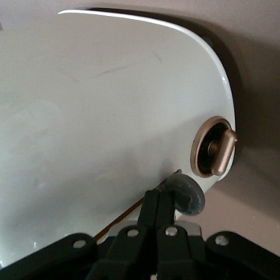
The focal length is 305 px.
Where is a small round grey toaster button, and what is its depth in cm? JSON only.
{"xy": [188, 193], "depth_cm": 15.4}
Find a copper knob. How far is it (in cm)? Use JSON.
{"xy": [216, 147], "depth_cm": 19.0}
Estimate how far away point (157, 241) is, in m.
0.105
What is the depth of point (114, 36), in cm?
19.9
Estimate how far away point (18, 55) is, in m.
0.177
